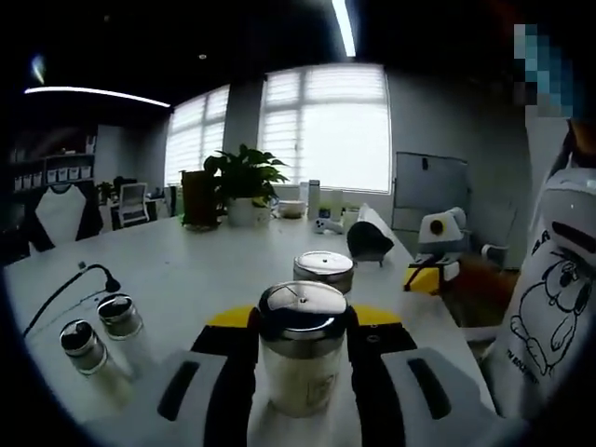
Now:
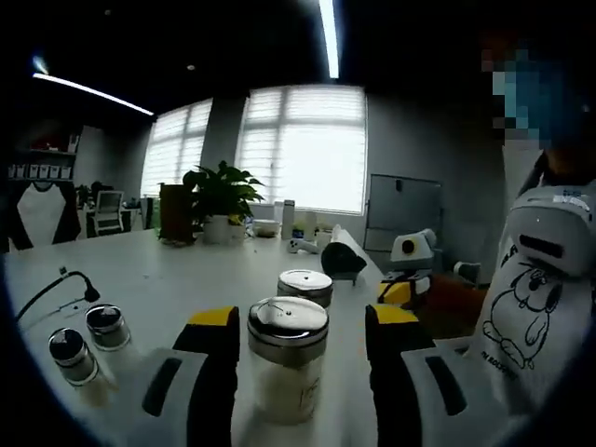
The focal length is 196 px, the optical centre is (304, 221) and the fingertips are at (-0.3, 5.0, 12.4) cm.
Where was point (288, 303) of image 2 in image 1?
[303, 289]
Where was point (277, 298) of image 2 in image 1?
[293, 283]
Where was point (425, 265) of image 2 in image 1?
[454, 248]
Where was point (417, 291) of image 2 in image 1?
[446, 278]
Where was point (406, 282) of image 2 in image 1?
[434, 268]
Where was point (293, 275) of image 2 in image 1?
[312, 257]
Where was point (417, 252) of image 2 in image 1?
[446, 233]
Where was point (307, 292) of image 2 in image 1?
[325, 277]
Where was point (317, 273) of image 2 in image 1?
[338, 255]
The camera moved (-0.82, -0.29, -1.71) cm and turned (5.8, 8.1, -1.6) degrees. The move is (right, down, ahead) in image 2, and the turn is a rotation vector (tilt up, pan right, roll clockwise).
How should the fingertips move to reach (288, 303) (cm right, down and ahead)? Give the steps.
Same point in image 1: (303, 289)
Lens distortion: small
With the camera's turn undone = (303, 289) rotated by (-5.8, -8.1, 1.6) degrees = (272, 313)
Parallax in x = 272 - 288 = -16 px
Pixels from centre = 272 - 304 = -32 px
Depth = (focal length * move right - pixels from centre * move ahead) / parallax = (196 * (-0.82) - (-32) * (-1.71)) / (-16) = (-160.72 - 54.72) / (-16) = -215.44 / (-16) = 13.5 cm
Right of the camera ~ -1.2 cm
Down from the camera ~ 6.0 cm
From the fingertips = (right, down, depth) - fingertips = (-1.2, 6.0, 13.5) - (-0.3, 5.0, 12.4) = (-0.9, 1.0, 1.1) cm
Would the fingertips close on that exact spot? maybe
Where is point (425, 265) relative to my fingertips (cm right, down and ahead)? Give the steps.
Same point in image 1: (454, 248)
Lens distortion: too large to triangulate
Estimated depth ~ 27.4 cm
Right of the camera ~ 20.1 cm
Down from the camera ~ 7.4 cm
From the fingertips = (right, down, depth) - fingertips = (20.1, 7.4, 27.4) - (-0.3, 5.0, 12.4) = (20.4, 2.4, 15.0) cm
Would the fingertips close on that exact spot? no
